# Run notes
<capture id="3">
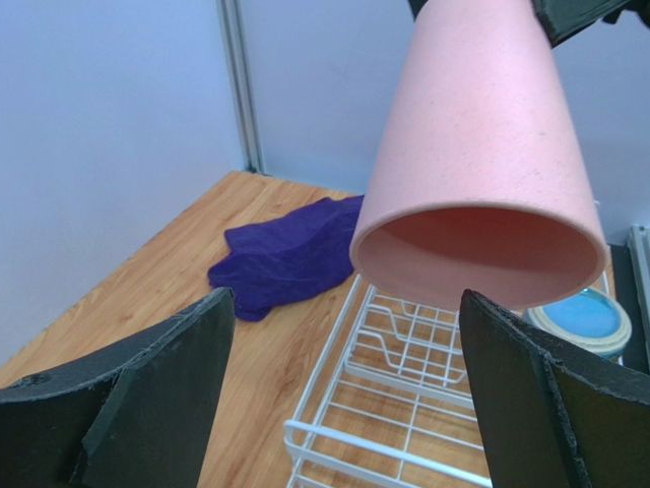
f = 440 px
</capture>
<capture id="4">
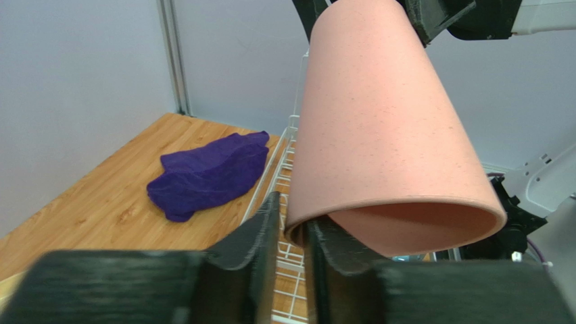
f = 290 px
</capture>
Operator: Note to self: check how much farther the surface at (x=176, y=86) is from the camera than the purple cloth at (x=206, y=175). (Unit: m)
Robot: around 0.209 meters
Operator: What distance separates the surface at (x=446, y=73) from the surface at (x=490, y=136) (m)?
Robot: around 0.201 meters
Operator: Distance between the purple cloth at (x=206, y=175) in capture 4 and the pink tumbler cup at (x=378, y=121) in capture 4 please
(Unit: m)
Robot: around 0.552 meters
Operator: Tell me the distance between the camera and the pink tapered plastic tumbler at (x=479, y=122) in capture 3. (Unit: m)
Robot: around 0.138 meters
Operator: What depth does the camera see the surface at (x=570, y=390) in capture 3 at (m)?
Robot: around 0.072 meters
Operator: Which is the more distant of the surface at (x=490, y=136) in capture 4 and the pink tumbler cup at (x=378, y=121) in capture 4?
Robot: the surface at (x=490, y=136) in capture 4
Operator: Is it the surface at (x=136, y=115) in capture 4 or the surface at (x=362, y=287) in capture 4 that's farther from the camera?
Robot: the surface at (x=136, y=115) in capture 4
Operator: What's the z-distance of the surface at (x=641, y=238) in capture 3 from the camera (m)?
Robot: around 0.677 meters
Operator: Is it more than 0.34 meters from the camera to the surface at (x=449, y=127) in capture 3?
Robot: no
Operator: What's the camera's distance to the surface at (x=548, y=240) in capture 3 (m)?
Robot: around 0.169 meters
